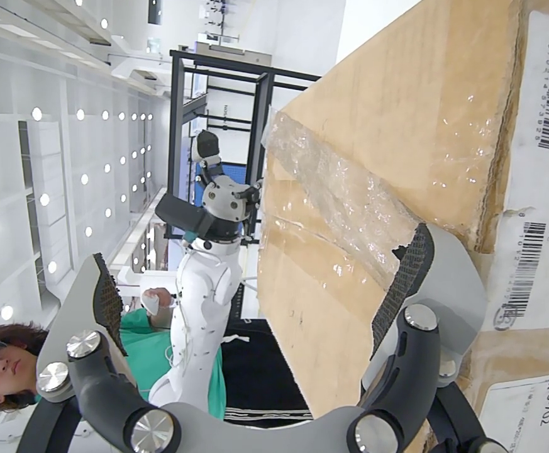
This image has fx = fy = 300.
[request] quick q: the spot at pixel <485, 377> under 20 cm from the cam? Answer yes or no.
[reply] yes
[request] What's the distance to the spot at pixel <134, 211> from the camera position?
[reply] I'd estimate 652.0 cm.
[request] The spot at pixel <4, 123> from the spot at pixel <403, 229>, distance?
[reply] roughly 584.9 cm
